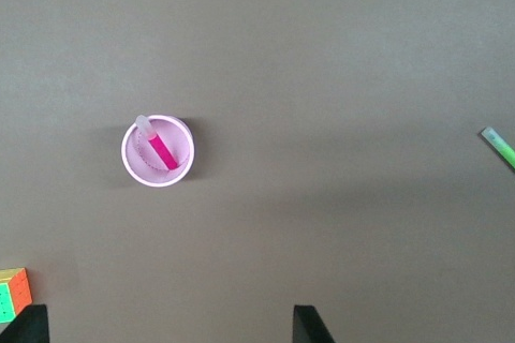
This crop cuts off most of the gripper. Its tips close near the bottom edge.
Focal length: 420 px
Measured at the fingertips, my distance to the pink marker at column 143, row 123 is 0.365 m.
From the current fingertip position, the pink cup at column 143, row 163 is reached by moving 0.068 m left, 0.039 m up and 0.435 m forward.
